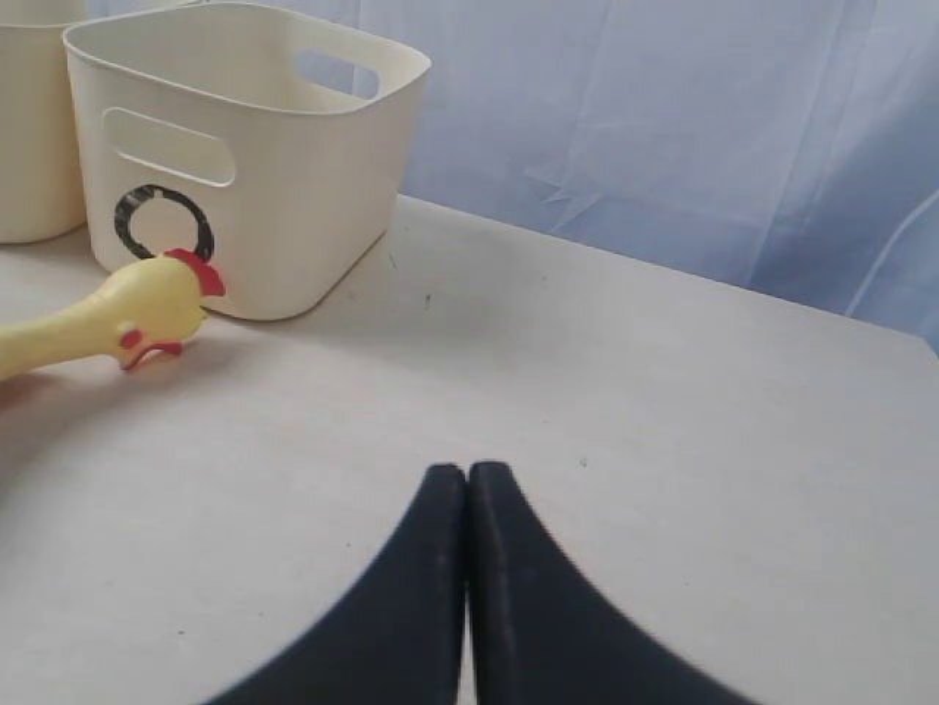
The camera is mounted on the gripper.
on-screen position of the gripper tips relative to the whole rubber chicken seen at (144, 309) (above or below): below
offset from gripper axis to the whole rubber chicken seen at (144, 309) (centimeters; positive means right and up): -17, -5
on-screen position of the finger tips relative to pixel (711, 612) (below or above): above
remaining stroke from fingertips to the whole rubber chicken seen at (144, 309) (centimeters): 26
